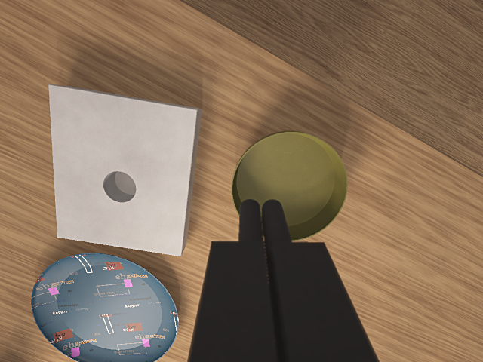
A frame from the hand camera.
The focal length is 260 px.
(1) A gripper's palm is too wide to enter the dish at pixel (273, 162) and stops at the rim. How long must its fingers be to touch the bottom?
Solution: About 0.023 metres.
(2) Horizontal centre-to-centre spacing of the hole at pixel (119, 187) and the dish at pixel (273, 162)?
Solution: About 0.156 metres.
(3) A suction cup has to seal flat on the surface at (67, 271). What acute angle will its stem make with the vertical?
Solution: About 17 deg.
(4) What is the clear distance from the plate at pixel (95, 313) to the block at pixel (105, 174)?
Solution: About 0.019 metres.
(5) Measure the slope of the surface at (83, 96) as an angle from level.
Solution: About 0 deg.
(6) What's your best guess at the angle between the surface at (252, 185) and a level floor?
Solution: About 0 deg.
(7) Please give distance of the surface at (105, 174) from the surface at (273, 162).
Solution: About 0.156 metres.
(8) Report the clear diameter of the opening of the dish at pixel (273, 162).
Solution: About 0.101 metres.
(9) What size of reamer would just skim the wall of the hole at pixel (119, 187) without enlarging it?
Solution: About 0.031 metres.
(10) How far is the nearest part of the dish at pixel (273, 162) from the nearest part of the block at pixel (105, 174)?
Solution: About 0.038 metres.
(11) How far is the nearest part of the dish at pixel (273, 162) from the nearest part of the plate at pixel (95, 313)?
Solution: About 0.123 metres.
